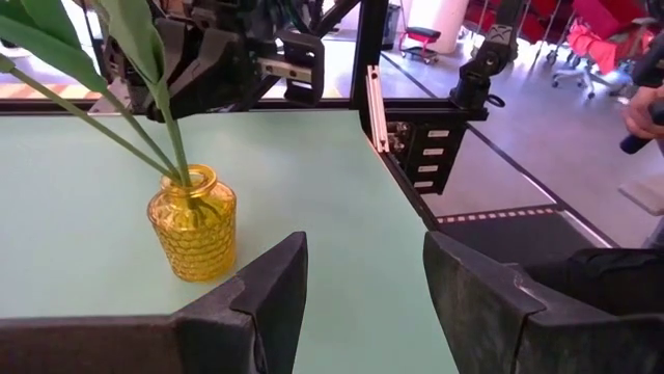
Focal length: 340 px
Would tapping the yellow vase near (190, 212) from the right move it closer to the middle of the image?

no

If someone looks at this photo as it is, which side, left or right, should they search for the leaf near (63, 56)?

left

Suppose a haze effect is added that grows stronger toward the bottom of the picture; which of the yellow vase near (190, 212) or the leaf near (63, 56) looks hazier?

the yellow vase

